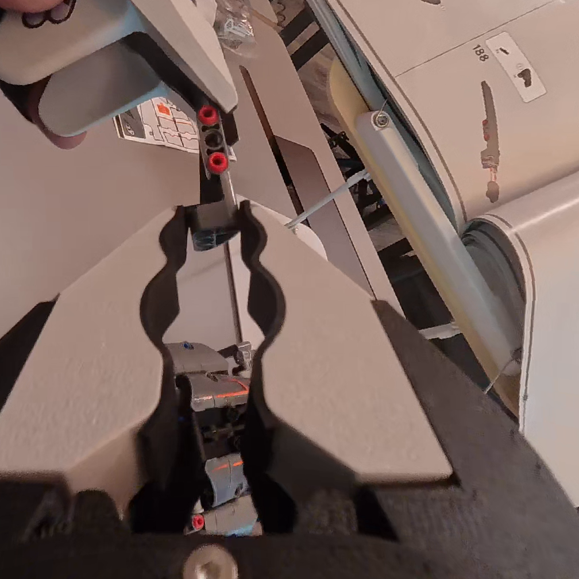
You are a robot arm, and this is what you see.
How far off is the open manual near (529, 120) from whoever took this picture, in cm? approx. 35.0 centimeters
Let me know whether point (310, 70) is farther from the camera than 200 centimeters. yep
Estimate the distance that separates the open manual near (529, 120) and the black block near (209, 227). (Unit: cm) approx. 30.6 centimeters
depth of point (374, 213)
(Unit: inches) approx. 90.3 inches
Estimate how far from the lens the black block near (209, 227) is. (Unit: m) approx. 0.131 meters
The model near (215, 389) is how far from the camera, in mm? approx. 279 millimeters
